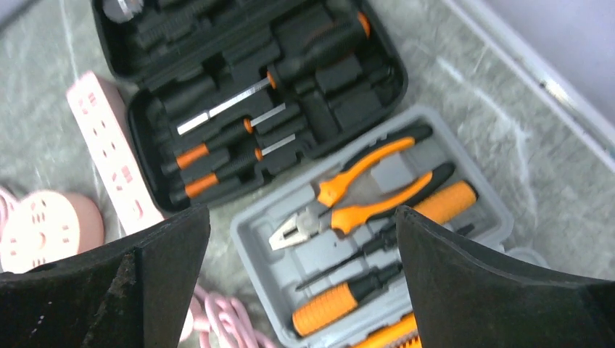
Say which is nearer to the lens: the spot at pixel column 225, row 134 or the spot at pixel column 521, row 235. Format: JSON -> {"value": "spot at pixel column 521, row 235"}
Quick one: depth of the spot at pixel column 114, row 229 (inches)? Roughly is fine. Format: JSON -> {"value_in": 13}
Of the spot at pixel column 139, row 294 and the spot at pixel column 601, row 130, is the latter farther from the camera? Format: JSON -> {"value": true}
